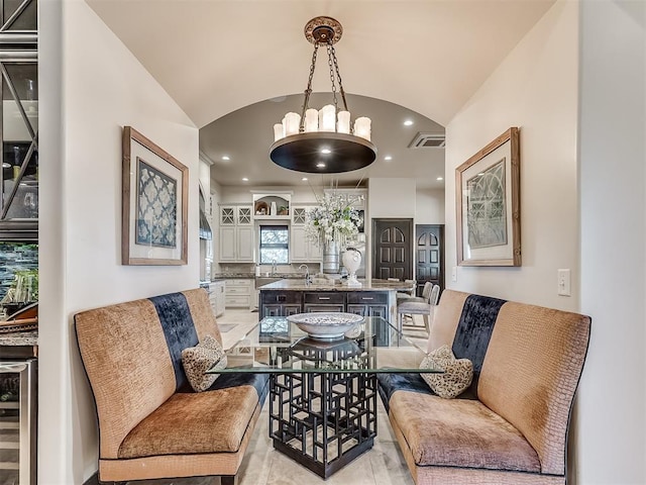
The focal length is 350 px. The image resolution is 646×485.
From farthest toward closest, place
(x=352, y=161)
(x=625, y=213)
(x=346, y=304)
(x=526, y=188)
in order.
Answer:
(x=346, y=304) → (x=352, y=161) → (x=526, y=188) → (x=625, y=213)

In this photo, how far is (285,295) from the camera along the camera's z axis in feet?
13.0

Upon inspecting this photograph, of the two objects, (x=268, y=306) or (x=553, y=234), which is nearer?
(x=553, y=234)

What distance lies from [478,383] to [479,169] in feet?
4.58

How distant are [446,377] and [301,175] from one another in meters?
5.85

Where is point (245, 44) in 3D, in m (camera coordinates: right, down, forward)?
(-0.52, -1.32, 2.31)

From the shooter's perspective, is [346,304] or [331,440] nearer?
[331,440]

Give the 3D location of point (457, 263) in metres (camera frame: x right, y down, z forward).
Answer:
(1.10, 0.17, 2.83)

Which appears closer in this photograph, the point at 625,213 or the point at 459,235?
the point at 625,213

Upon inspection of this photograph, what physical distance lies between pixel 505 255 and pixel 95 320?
7.14 feet

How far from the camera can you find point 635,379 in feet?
4.71

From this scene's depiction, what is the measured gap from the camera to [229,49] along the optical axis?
231cm

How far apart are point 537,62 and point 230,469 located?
8.21ft

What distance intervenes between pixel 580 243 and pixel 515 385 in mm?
710

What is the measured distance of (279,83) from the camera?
2.87 metres

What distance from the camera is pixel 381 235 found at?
7625 millimetres

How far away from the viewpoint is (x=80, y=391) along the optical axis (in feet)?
5.27

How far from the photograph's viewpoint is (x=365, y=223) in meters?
7.79

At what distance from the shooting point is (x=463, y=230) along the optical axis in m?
2.70

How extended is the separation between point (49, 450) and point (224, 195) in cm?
741

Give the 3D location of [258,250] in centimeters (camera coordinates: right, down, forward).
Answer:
(-153, 18, 824)

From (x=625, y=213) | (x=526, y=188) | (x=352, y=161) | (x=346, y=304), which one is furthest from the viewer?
(x=346, y=304)

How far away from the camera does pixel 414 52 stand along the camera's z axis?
233cm
